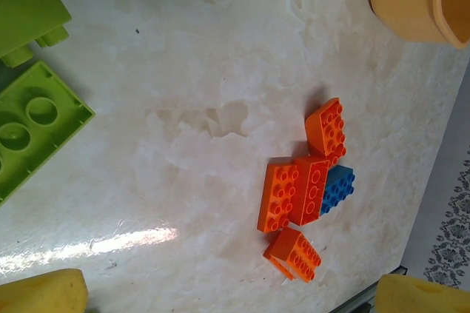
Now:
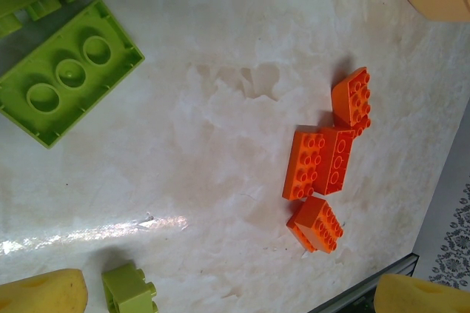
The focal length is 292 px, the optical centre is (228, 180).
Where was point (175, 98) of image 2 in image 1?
[134, 146]
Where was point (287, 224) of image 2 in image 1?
[264, 255]
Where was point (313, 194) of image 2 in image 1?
[289, 225]
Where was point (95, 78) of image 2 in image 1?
[41, 137]
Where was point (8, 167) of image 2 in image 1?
out of view
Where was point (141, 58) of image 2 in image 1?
[91, 114]
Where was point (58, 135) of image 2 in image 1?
[1, 200]
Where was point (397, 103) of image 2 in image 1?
[375, 126]
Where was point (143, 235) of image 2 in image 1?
[107, 282]
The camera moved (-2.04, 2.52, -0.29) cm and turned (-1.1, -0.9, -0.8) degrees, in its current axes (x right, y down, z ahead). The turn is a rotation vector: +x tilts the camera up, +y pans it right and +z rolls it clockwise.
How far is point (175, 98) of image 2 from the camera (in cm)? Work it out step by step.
In image 1: (134, 146)
Lens distortion: small
Without the rotation = (134, 146) rotated by (1.1, 0.9, 0.8) degrees = (139, 139)
Shift in y = 139 - 98 = 41 px
Pixels from centre = 139 - 180 = -41 px
Depth = (focal length * move down - pixels from centre * move ahead) / shift = (292 * 2.52 - (-41) * (-0.29)) / 41 = (735.84 - 11.89) / 41 = 723.95 / 41 = 17.7 cm
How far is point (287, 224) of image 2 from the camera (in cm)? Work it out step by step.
In image 1: (264, 255)
Lens distortion: small
Without the rotation = (264, 255) rotated by (1.1, 0.9, 0.8) degrees = (267, 250)
Shift in y = 250 - 224 = 26 px
Pixels from centre = 250 - 180 = 70 px
Depth = (focal length * move down - pixels from centre * move ahead) / shift = (292 * 2.52 - 70 * (-0.29)) / 26 = (735.84 - (-20.3)) / 26 = 756.14 / 26 = 29.1 cm
